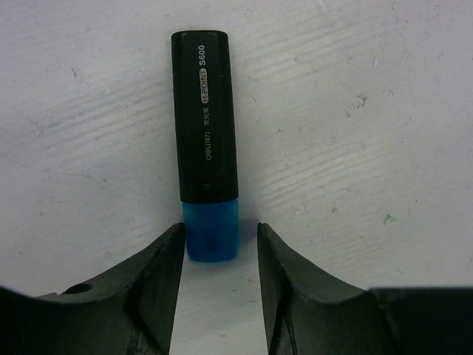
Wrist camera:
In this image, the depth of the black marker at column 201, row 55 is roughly 11.8 cm.
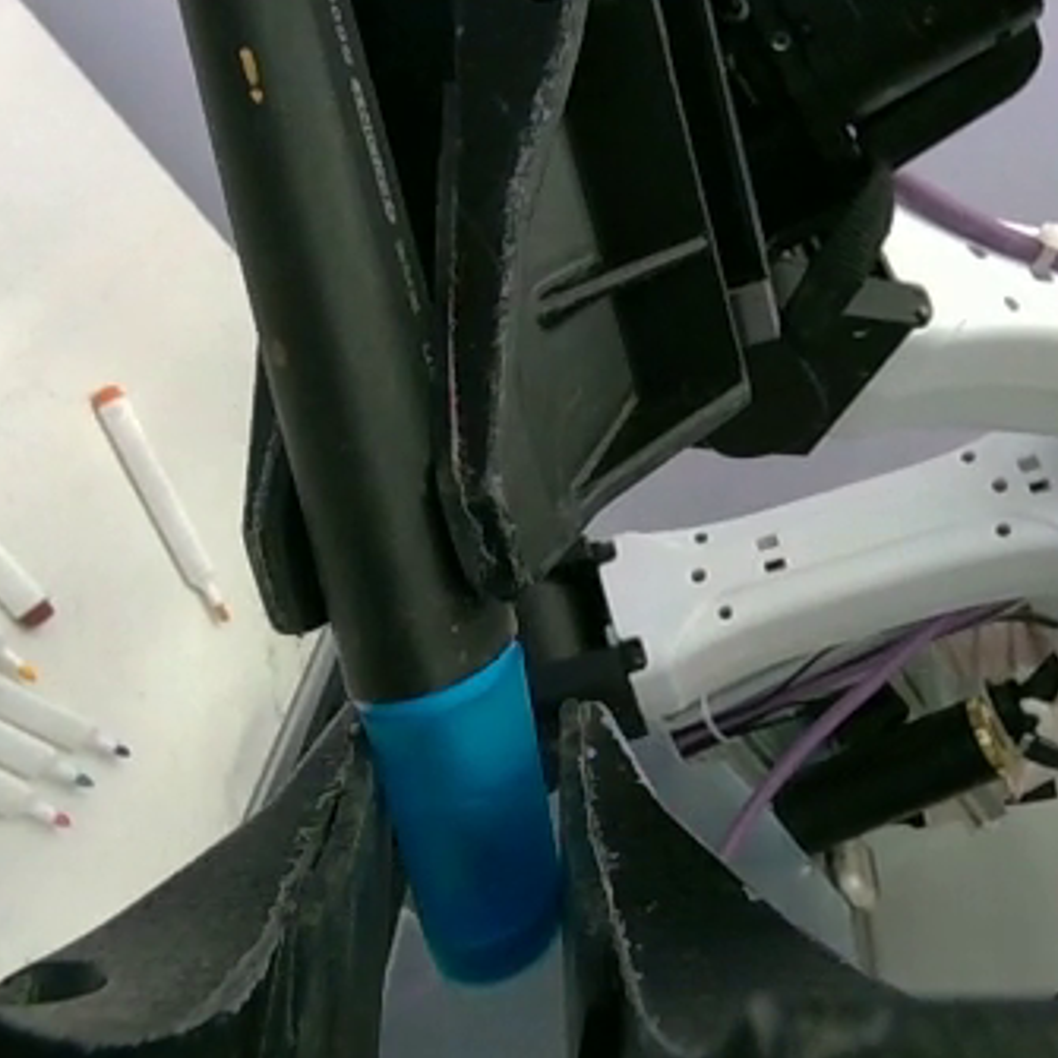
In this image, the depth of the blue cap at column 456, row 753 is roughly 12.0 cm.
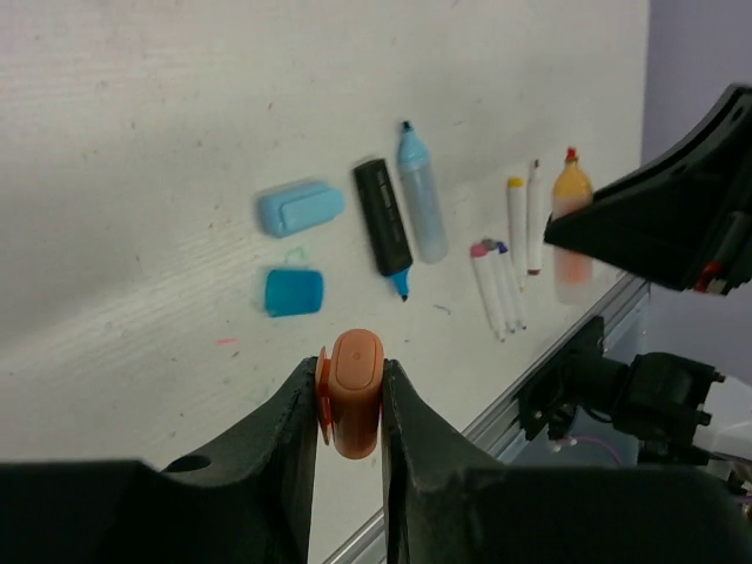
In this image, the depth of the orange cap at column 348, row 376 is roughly 11.9 cm.
